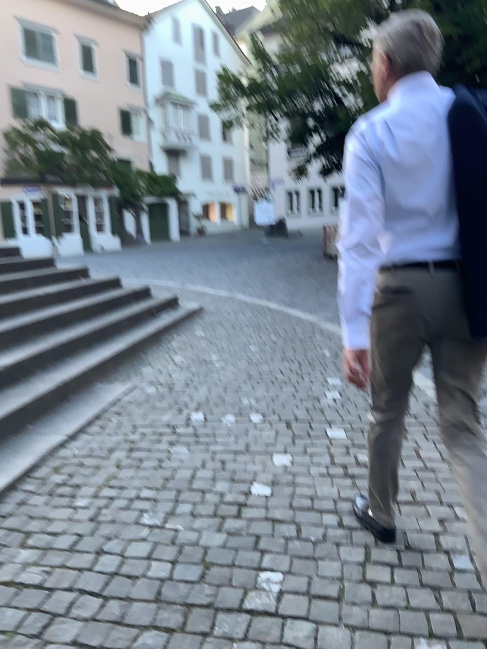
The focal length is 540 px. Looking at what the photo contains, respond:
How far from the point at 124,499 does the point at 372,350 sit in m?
1.39

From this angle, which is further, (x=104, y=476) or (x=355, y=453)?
(x=355, y=453)

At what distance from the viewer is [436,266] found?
160cm

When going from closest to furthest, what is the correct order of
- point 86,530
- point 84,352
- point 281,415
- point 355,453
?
point 86,530 → point 355,453 → point 281,415 → point 84,352

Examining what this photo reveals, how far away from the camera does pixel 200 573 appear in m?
1.93

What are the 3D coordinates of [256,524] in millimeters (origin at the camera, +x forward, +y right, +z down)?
(2215, 56, 847)

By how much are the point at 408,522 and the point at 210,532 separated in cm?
81

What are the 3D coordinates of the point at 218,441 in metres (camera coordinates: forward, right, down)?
(3.06, -0.14, 0.70)

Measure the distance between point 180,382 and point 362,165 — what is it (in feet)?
9.27

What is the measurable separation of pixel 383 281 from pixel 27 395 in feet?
8.55

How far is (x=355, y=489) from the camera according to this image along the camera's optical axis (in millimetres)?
2512

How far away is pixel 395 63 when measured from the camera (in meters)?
1.63

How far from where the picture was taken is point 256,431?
3.18 meters

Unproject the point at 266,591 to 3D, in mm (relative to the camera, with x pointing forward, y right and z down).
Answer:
(1842, 81, 928)

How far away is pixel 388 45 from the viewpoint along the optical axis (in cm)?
164

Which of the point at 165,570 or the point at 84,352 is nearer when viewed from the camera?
the point at 165,570

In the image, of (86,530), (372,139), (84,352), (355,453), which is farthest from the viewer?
(84,352)

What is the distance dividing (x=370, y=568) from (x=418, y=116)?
1526mm

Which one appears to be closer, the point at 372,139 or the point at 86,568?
the point at 372,139

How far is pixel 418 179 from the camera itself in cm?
153

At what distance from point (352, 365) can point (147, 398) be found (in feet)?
8.36

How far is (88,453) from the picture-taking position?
9.56 feet

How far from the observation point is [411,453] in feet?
9.23
